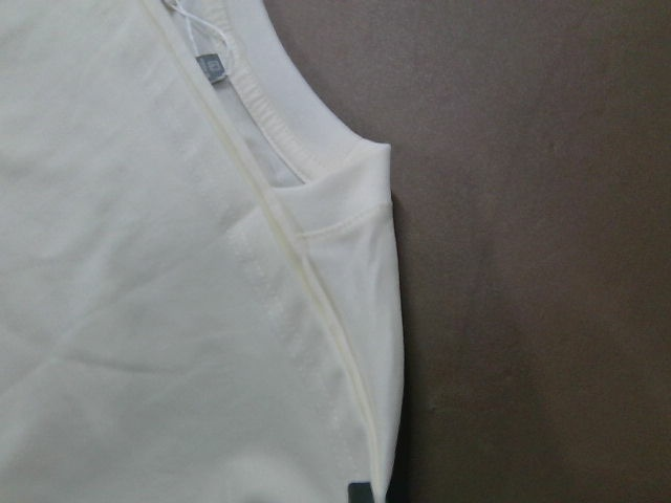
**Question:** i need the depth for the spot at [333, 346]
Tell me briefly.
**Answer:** Estimated at 18.3 cm.

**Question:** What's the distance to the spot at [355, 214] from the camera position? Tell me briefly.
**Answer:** 19.4 cm or so.

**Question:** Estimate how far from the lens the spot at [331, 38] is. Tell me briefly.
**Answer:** I'd say 21.4 cm.

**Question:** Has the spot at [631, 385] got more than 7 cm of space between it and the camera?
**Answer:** yes

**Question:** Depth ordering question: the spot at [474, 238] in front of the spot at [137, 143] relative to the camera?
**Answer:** yes

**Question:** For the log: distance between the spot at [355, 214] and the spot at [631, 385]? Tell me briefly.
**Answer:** Just about 11.5 cm.

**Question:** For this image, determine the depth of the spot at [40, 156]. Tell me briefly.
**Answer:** I'd say 22.9 cm.

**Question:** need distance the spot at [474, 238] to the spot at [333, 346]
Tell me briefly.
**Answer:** Roughly 6.8 cm in a straight line.

